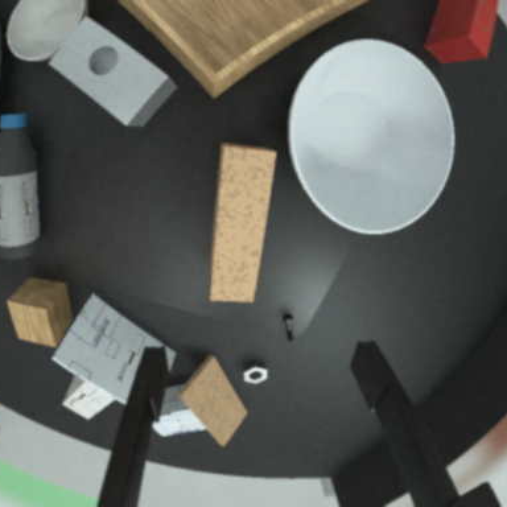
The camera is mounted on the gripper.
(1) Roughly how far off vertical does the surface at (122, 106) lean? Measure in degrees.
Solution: 90 deg
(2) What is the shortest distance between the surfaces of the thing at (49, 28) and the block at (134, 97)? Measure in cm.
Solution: 1.4 cm
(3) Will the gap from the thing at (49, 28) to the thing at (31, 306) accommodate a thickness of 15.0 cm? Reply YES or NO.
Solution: YES
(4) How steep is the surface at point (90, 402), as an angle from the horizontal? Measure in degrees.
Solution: 0 deg
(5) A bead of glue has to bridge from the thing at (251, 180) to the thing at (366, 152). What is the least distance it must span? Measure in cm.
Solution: 1.1 cm
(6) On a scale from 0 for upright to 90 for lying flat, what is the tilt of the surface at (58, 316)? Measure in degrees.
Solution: 0 deg
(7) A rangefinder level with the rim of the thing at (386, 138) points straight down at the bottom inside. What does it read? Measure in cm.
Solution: 6.8 cm
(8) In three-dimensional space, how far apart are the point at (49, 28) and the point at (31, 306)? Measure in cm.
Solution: 31.5 cm
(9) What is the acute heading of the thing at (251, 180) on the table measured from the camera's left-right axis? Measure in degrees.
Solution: 82 deg
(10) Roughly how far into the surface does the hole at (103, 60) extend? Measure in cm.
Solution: 1.6 cm
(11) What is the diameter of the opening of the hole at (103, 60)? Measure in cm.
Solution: 2.6 cm
